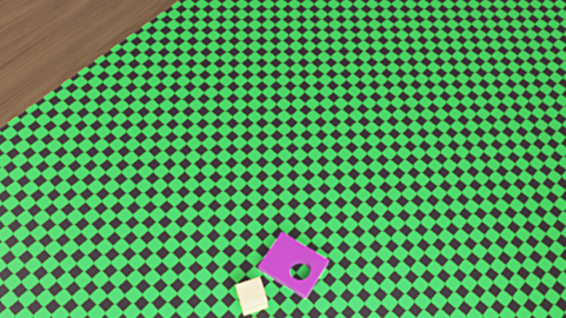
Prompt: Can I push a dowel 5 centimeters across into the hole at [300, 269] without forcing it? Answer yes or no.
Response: No

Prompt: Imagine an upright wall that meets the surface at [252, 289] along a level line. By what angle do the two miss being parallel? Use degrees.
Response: 90

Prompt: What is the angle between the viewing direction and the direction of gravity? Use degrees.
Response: 27

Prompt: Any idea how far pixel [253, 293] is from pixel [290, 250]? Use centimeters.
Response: 9

